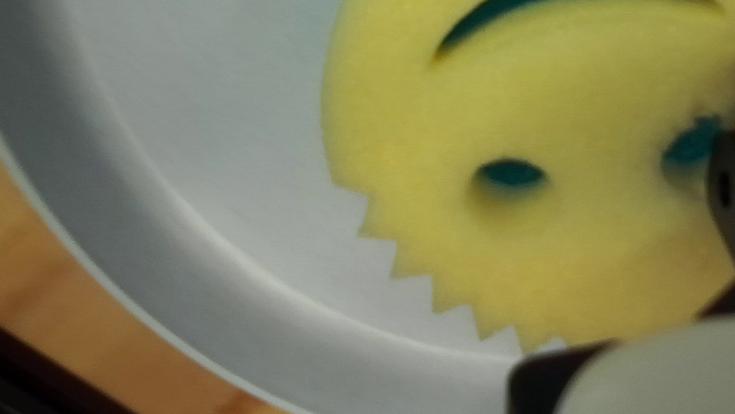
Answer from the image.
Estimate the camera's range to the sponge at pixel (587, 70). From the viewpoint of this photo, the sponge at pixel (587, 70) is 5.6 inches away.
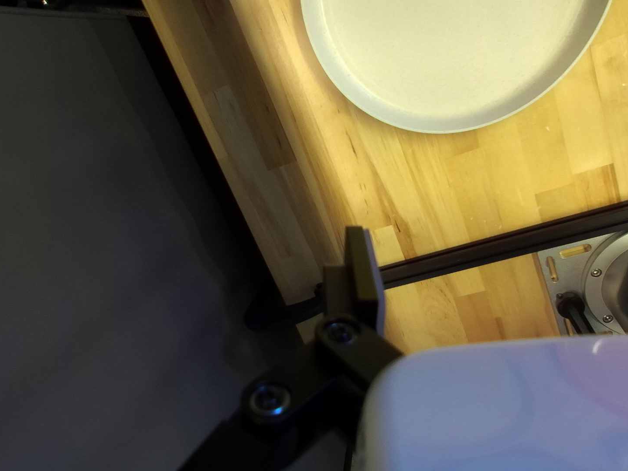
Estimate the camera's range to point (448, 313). From the viewpoint of this photo, point (448, 313) is 20.7 inches away.
